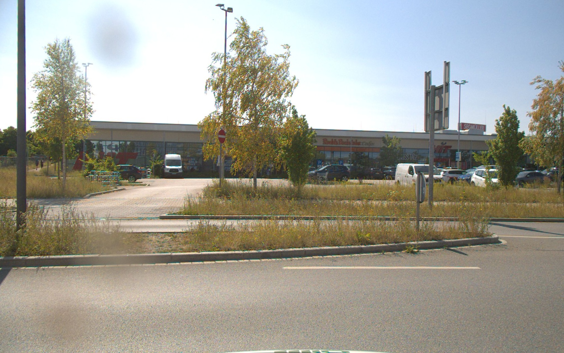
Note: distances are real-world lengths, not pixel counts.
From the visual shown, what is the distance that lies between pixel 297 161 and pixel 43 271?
2166cm

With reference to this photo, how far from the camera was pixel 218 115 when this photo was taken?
21703 millimetres

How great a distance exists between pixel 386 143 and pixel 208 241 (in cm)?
6044

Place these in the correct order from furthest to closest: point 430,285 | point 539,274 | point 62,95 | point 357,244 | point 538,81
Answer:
point 538,81
point 62,95
point 357,244
point 539,274
point 430,285

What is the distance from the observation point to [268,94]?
24067mm

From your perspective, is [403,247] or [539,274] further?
[403,247]

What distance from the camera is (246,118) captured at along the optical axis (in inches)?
887

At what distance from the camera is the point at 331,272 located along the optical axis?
6746 mm

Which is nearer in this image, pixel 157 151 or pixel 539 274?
pixel 539 274

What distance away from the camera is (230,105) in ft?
73.7

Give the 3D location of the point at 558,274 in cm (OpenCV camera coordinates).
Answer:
(395, 139, 689)

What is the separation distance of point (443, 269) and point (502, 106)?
976 inches

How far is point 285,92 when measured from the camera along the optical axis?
22.2 m

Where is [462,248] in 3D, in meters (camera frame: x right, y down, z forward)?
(3.25, 1.31, 8.75)

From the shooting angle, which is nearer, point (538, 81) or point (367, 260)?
point (367, 260)

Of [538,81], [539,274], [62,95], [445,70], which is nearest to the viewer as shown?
[539,274]

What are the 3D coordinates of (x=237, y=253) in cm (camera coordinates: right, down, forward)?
(-77, 119, 745)

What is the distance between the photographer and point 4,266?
22.0 ft

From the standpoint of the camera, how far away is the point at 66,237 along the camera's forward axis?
774 cm

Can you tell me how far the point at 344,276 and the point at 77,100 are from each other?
1875 cm

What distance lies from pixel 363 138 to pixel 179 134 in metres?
27.3

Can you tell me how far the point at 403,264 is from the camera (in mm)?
7410

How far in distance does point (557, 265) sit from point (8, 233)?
28.2 feet
